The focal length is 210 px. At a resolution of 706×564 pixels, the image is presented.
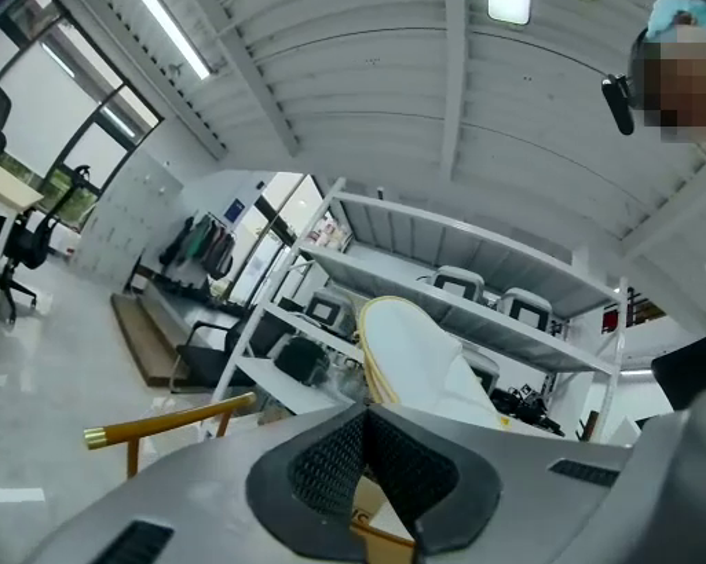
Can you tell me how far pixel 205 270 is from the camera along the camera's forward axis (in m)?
3.54

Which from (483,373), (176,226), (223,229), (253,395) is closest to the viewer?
(253,395)

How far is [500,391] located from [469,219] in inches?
102.57

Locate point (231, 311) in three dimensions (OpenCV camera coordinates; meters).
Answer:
(-2.494, 0.567, 3.948)

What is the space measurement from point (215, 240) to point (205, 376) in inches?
120.63

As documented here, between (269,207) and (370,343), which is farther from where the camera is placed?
(269,207)

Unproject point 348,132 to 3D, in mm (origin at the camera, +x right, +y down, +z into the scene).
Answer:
(-57, -1622, 2039)

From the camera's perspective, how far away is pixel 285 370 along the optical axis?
1253 mm

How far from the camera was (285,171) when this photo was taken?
273.6cm

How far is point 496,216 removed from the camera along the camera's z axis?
5.554 ft

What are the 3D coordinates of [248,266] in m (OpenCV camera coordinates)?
(-2.605, -0.428, 4.955)

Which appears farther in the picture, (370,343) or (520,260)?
(520,260)

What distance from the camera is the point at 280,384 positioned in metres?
1.06

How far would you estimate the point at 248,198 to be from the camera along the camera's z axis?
161.22 inches

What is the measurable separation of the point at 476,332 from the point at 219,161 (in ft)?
14.99

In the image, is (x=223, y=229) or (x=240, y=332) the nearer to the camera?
(x=240, y=332)

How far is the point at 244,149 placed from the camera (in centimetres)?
299.4

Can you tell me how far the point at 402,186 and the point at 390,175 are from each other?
20.3 centimetres

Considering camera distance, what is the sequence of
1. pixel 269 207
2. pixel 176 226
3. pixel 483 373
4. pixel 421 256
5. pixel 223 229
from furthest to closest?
pixel 269 207
pixel 223 229
pixel 176 226
pixel 421 256
pixel 483 373

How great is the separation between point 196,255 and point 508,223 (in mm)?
4399

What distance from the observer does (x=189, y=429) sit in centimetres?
97.6

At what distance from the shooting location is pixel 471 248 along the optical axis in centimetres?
119.1

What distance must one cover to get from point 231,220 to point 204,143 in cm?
155.1
